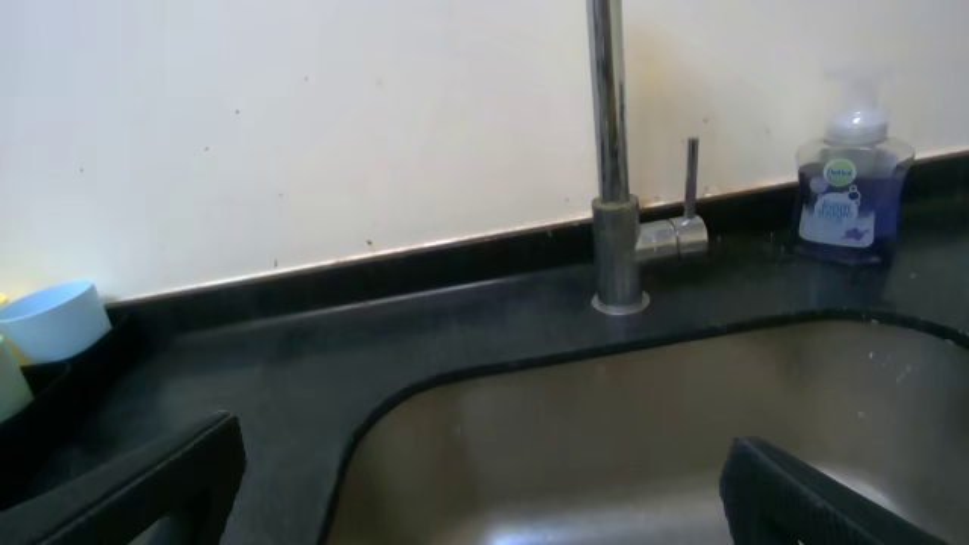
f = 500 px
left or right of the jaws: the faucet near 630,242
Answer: right
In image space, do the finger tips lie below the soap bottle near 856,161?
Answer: yes
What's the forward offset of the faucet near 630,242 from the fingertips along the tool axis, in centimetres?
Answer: roughly 28.4 centimetres
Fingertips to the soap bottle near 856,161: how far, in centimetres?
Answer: roughly 43.5 centimetres
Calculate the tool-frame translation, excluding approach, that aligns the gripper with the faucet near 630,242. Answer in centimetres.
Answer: right by 11.1 centimetres and down by 8.7 centimetres
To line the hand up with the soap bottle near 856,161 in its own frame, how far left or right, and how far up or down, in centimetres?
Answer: right by 29.2 centimetres and down by 3.0 centimetres
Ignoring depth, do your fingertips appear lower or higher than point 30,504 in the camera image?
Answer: higher
